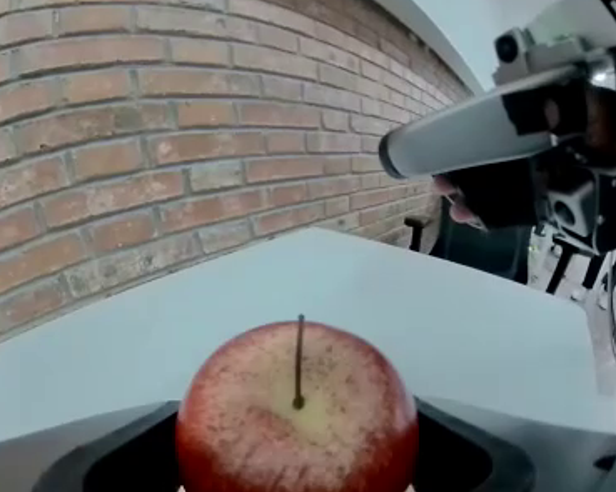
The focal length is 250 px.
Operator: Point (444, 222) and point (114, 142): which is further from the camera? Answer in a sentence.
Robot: Of point (444, 222) and point (114, 142), the one sitting further away is point (444, 222).
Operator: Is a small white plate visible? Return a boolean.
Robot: False
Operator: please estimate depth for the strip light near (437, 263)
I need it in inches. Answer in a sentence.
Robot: I don't see the strip light anywhere in the frame.
